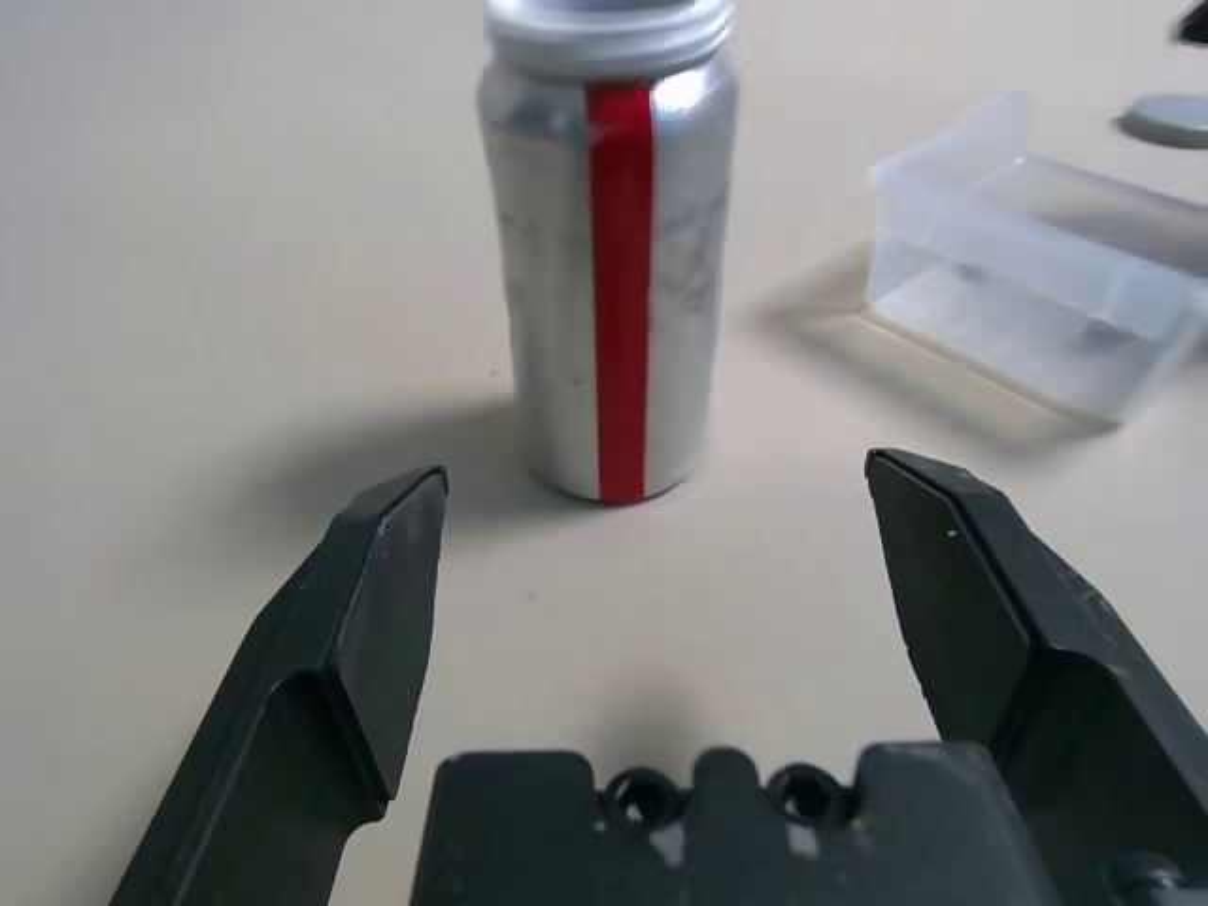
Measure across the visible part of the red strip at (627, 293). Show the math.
Real size ~ 1.1 cm
Endpoints: (595, 294), (648, 293)
Apparent size = sqrt((648 - 595)**2 + (294 - 293)**2) = 53 px
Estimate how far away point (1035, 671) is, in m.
0.076
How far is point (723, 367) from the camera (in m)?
0.237
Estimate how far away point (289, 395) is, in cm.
22.6
